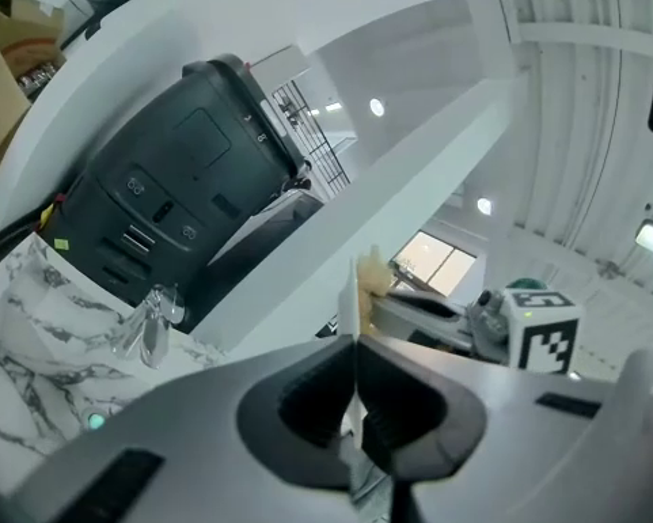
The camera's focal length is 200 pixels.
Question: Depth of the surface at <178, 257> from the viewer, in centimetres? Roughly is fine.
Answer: 68 centimetres

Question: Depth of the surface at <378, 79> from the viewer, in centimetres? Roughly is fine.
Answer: 345 centimetres

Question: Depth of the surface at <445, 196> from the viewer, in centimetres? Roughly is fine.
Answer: 68 centimetres

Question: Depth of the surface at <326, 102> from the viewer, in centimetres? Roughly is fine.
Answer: 471 centimetres

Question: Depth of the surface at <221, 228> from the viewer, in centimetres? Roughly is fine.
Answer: 72 centimetres

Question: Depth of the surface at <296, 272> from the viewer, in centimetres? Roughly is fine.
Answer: 59 centimetres

